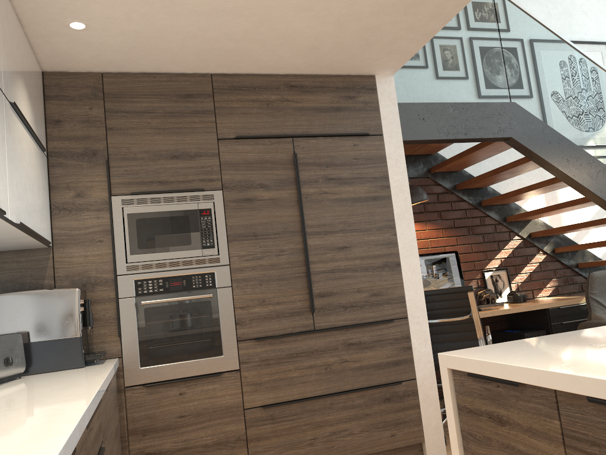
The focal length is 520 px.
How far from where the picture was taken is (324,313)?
10.0ft

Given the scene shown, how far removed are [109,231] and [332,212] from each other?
1.26 metres

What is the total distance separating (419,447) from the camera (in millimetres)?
3132

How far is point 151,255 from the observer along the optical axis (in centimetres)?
283

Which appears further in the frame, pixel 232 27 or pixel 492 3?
pixel 492 3

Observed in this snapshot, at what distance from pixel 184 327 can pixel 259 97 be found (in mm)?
2518

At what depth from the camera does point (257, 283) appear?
9.73 ft

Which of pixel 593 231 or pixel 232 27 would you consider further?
pixel 593 231

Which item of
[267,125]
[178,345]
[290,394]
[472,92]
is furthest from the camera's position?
[178,345]

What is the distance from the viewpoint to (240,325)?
2905 mm

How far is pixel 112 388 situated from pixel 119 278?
0.62 meters

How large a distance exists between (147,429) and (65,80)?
74.8 inches

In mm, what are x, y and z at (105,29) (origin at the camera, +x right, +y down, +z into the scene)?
(-930, -930, 2466)

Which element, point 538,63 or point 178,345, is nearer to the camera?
point 538,63

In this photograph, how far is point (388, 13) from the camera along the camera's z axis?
2.62 m

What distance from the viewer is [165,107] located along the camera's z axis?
297cm

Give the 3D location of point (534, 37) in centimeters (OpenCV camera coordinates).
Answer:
(179, -146, 405)

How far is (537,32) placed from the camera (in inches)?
160

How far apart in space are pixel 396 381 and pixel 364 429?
33cm

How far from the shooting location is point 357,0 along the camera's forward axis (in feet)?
8.09

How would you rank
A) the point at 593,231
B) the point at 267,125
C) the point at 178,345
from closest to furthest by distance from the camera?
the point at 267,125 → the point at 178,345 → the point at 593,231

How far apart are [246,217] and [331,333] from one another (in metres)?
0.84

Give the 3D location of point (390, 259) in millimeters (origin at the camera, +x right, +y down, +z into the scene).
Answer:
(535, 198, 3216)
